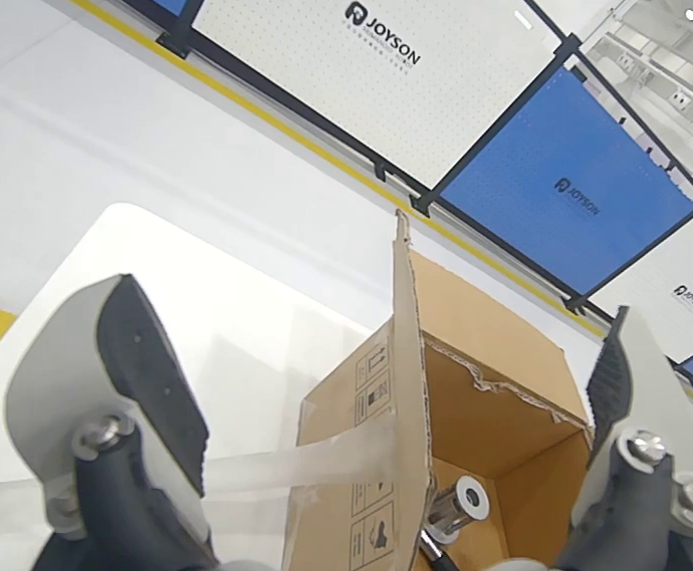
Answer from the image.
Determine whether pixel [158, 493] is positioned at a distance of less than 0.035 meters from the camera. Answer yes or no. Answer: no
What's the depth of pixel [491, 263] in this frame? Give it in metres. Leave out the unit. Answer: 2.81
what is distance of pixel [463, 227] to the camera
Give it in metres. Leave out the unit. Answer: 2.88
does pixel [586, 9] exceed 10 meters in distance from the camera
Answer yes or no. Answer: no
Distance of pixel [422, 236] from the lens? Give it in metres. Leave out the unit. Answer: 2.50
